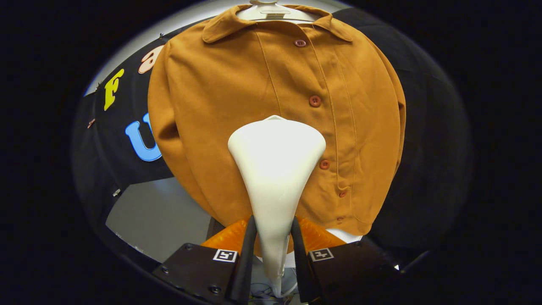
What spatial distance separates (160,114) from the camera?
14.8 cm

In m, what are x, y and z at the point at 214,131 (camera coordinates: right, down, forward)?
(-0.081, -0.042, 0.173)

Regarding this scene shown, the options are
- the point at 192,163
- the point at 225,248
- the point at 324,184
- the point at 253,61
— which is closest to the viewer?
the point at 225,248

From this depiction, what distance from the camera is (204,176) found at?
0.188 meters

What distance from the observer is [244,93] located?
0.158 m

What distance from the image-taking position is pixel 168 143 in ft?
0.549

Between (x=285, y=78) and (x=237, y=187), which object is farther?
(x=237, y=187)

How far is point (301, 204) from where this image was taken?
9.06 inches

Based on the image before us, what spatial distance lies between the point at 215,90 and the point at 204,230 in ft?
0.835

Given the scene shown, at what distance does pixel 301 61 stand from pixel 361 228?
42.2cm

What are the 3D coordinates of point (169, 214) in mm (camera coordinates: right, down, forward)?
(-238, 148, 222)

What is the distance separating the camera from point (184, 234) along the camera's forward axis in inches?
6.96

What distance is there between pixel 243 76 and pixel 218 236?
20.5 cm

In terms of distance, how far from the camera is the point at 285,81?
6.13 inches

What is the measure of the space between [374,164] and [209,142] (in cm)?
28.0

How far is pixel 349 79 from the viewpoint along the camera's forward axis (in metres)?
0.156

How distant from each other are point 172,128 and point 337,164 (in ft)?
0.875

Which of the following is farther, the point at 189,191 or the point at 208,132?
the point at 189,191

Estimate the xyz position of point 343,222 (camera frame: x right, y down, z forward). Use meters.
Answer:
(0.158, 0.167, 0.255)

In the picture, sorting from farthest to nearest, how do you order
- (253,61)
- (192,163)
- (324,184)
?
1. (324,184)
2. (192,163)
3. (253,61)

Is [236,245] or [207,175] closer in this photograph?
[236,245]

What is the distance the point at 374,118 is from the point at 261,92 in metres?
0.191

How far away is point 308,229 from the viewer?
105mm
